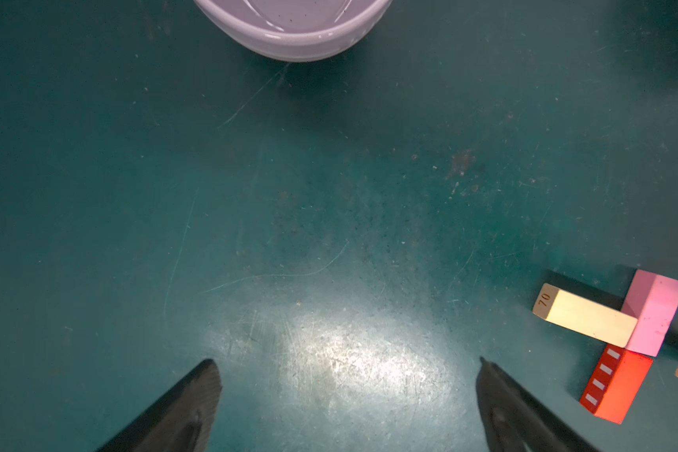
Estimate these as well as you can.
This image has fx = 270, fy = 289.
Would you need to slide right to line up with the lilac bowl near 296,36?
no

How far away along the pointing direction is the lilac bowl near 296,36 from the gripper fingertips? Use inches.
About 2.9 inches, forward only.

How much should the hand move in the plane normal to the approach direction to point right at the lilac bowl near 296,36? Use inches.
It's 0.9 inches left and 4.2 inches up.

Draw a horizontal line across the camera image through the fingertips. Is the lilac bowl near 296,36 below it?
No.

